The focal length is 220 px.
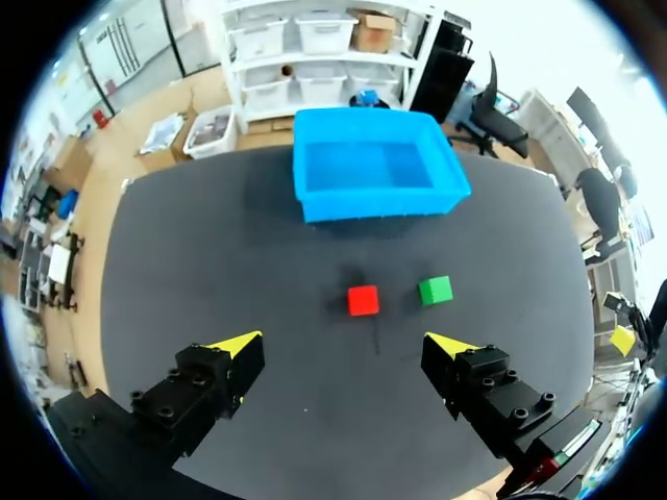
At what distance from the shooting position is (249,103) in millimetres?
1082

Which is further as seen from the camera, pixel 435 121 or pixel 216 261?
pixel 435 121

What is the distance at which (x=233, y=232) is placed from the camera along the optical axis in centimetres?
28.0

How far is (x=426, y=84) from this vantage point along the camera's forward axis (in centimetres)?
112.1

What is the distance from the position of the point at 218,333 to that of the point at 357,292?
18.3 cm

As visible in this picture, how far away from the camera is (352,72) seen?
1066mm

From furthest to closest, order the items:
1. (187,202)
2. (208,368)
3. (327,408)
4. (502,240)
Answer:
1. (502,240)
2. (187,202)
3. (327,408)
4. (208,368)

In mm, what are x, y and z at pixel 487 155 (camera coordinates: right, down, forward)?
(1182, -814, 1384)

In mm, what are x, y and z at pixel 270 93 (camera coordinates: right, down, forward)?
(-438, -978, 1012)

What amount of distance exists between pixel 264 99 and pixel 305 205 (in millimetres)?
1297

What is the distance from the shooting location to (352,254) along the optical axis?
0.285 metres

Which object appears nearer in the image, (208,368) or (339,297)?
(208,368)

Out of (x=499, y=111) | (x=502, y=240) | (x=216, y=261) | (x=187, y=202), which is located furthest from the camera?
(x=499, y=111)

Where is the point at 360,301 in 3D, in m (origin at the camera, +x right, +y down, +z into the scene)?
(0.019, 0.051, 0.238)

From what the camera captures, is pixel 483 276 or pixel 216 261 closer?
pixel 216 261

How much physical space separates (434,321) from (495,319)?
0.389 ft

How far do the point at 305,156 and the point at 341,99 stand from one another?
46.98 inches

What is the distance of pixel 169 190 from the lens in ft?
0.939

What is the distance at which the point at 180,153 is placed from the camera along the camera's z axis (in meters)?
1.003

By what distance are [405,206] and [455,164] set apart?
10.3 cm

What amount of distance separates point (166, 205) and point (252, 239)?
0.187 meters

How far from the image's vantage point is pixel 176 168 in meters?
0.304

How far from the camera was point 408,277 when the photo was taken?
11.11 inches
